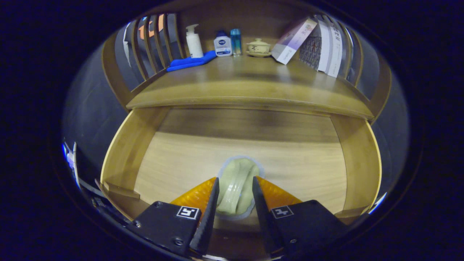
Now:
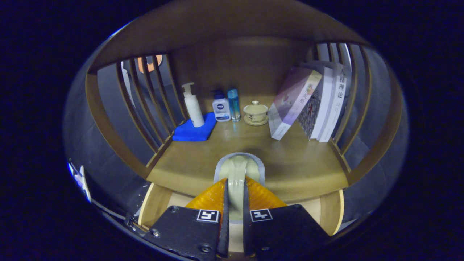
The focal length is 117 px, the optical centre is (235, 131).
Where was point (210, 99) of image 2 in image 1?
[212, 39]
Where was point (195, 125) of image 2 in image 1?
[193, 57]
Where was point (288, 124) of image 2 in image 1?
[294, 49]
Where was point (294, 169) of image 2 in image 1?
[308, 82]
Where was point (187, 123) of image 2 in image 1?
[185, 59]
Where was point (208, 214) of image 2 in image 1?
on the gripper
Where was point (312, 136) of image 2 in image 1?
[319, 68]
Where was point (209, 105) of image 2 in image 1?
[210, 44]
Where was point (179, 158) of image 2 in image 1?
[170, 79]
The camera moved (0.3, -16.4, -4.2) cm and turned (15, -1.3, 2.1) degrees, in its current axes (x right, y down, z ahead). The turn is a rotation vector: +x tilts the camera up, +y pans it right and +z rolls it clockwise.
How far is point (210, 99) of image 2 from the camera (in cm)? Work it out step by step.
In image 1: (212, 39)
Lens distortion: too large to triangulate
Depth ~ 42.8 cm
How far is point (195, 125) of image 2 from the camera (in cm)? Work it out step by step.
In image 1: (193, 57)
Lens distortion: too large to triangulate
Depth ~ 40.2 cm
